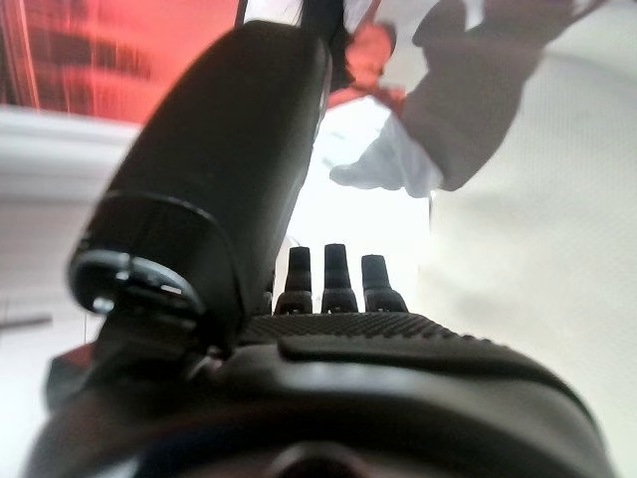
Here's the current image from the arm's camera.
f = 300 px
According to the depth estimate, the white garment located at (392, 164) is 0.306 metres from the camera.
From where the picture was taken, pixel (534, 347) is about 0.221 metres away.
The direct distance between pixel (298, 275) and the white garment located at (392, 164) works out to 0.221 metres.
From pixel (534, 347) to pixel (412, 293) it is 0.104 metres.
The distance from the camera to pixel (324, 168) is 0.334 metres.
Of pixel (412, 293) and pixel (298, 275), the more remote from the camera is pixel (412, 293).
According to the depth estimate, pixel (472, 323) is 0.258 metres from the camera.
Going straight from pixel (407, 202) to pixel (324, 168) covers 0.094 metres.
